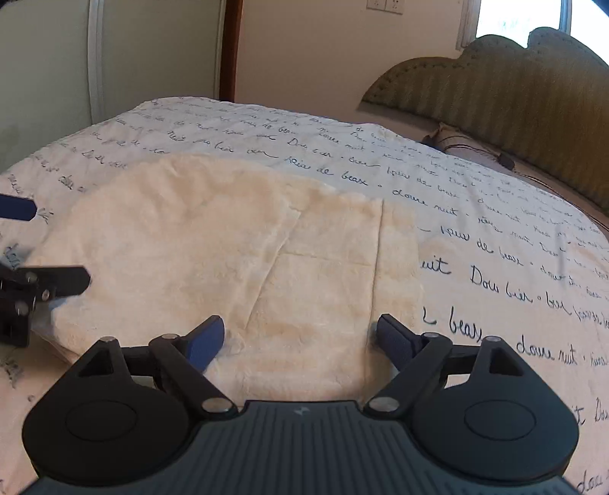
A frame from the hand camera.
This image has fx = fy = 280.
Range to the surface at (504, 117)?
a: 94 cm
b: 190 cm
Answer: a
I'd like the distance from the camera to the surface at (99, 352).
a: 12 cm
b: 4 cm
c: 7 cm
Answer: c
Who is nearer to the camera, the surface at (266, 123) or the surface at (343, 186)?
a: the surface at (266, 123)
b: the surface at (343, 186)
Answer: b
hey which is further back, the surface at (345, 289) or the surface at (337, 77)
a: the surface at (345, 289)
b: the surface at (337, 77)
Answer: b
what depth is the surface at (217, 168) at
a: 11 cm
b: 23 cm
Answer: b
How far is the surface at (345, 289) located from the surface at (266, 123)?
a: 15 cm
b: 45 cm
c: 26 cm
d: 79 cm
Answer: b
